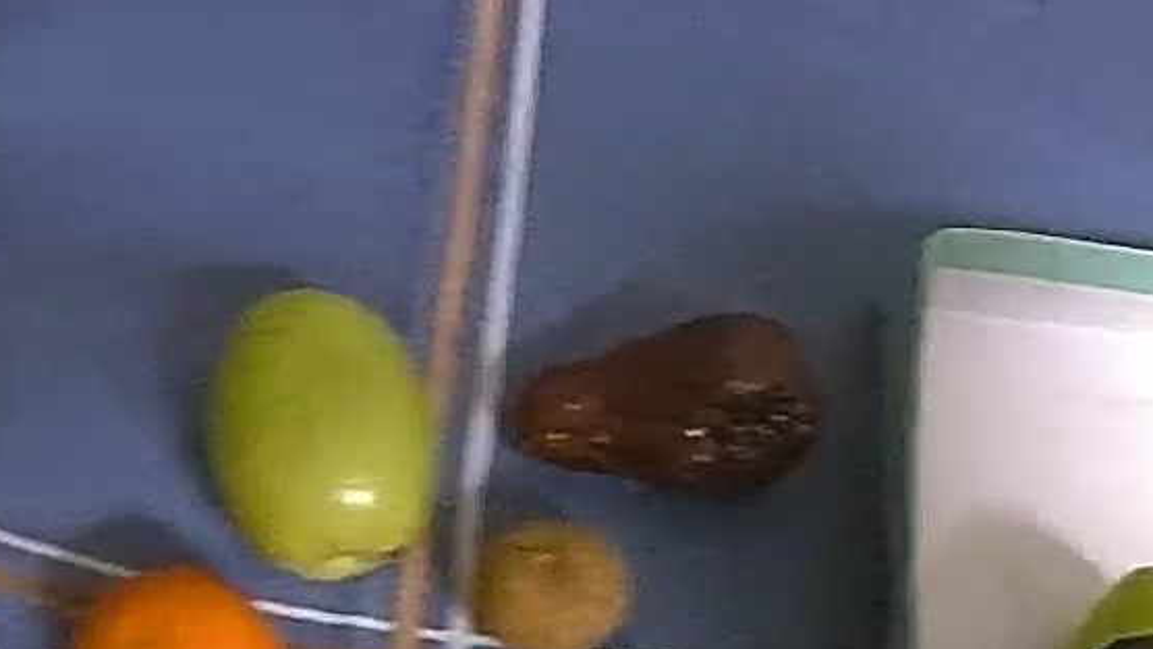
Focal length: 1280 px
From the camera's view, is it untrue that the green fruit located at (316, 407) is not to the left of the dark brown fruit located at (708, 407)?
yes

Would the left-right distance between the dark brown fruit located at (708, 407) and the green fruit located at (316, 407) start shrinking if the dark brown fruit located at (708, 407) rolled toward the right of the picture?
no

